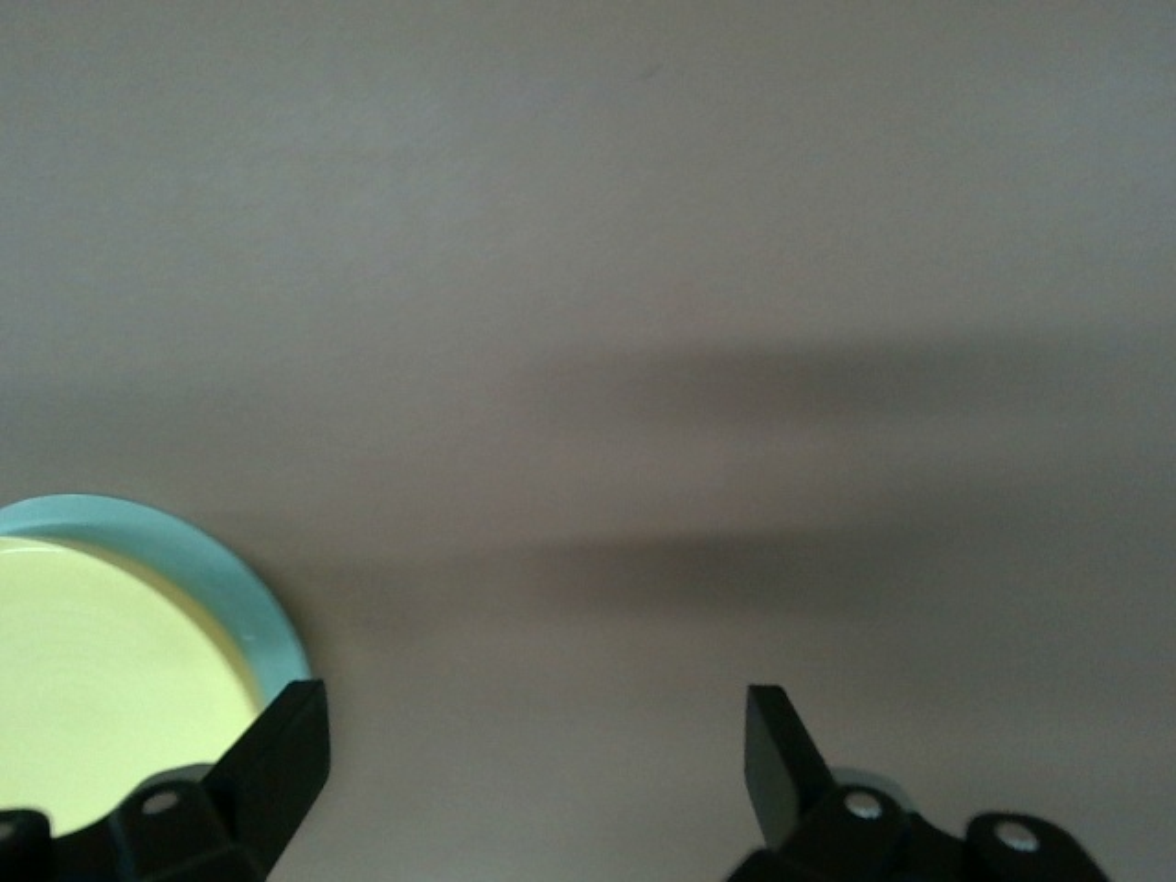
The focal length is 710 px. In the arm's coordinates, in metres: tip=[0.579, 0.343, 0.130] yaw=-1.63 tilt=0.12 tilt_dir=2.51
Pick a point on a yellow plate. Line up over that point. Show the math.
Yellow plate: pixel (124, 680)
Going straight down, the gripper lands at: (583, 523)
Error right in the image ~ -0.196 m
Error up in the image ~ -0.068 m
Image right, in the arm's axes = (cos(yaw), sin(yaw)) = (cos(-1.63), sin(-1.63)) = (-0.059, -0.998)
Image up, in the arm's axes = (-sin(yaw), cos(yaw)) = (0.998, -0.059)
Move = error right * image right + error up * image up = -0.196 * (-0.059, -0.998) + (-0.068) * (0.998, -0.059) = (-0.056, 0.200) m
Goal = tip + move = (0.579, 0.343) + (-0.056, 0.200) = (0.523, 0.543) m
Length of the move = sqrt((-0.056)**2 + 0.200**2) = 0.208 m
Lined up to begin with (within 0.02 m)? 0.208 >= 0.02, so no
